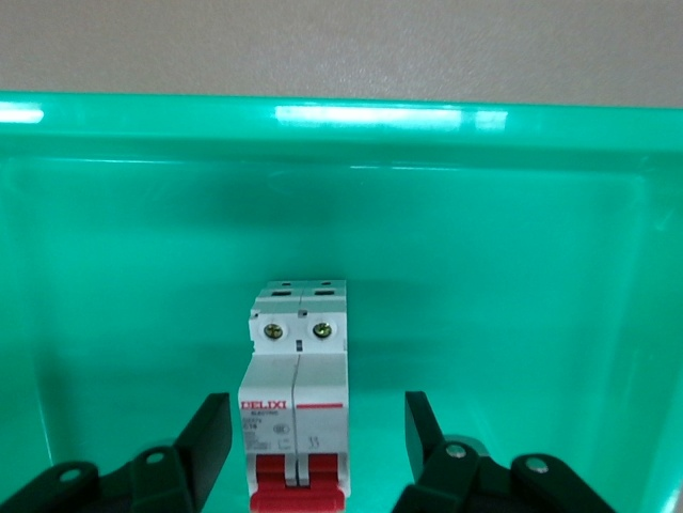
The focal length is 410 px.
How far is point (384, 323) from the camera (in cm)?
19.5
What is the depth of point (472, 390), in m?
0.206
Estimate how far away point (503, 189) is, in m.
0.177
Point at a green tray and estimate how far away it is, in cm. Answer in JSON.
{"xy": [504, 239], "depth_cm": 18.4}
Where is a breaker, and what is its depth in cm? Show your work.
Location: (295, 384)
Endpoints: (239, 397), (347, 396)
Apparent span = sqrt((347 - 239)^2 + (397 - 396)^2) = 108 px
Real span ≈ 3.5 cm
Depth = focal length * real span / apparent span = 410 * 3.5 / 108 = 13.3 cm
